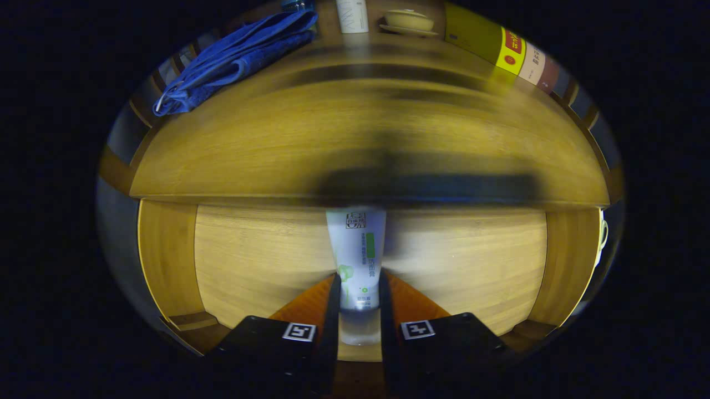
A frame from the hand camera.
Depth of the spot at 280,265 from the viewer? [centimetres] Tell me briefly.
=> 13.1 centimetres, roughly.
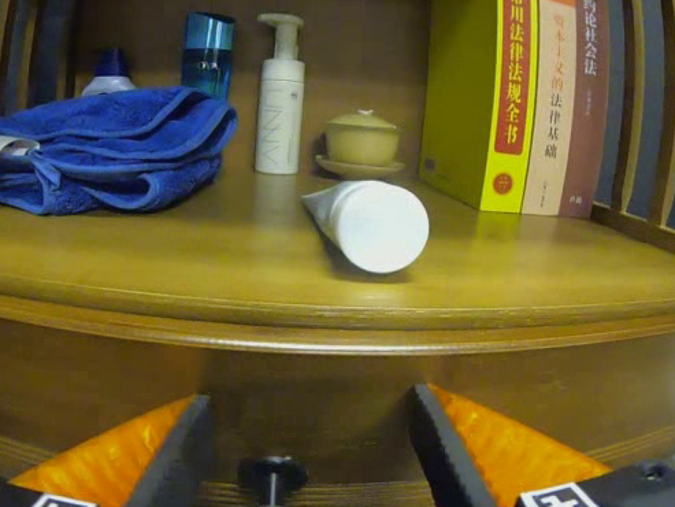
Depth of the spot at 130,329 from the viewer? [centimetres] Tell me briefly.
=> 13.4 centimetres, roughly.
